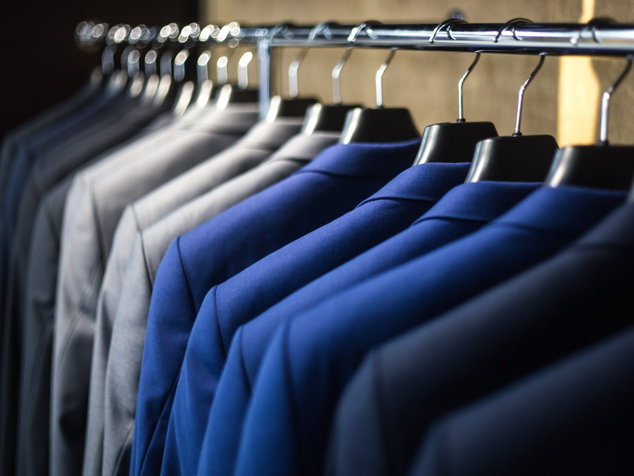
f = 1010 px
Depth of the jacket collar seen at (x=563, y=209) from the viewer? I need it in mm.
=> 874 millimetres
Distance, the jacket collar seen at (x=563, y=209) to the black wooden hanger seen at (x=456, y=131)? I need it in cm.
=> 28.2 centimetres
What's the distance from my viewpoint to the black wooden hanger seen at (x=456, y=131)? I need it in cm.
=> 113.2 centimetres
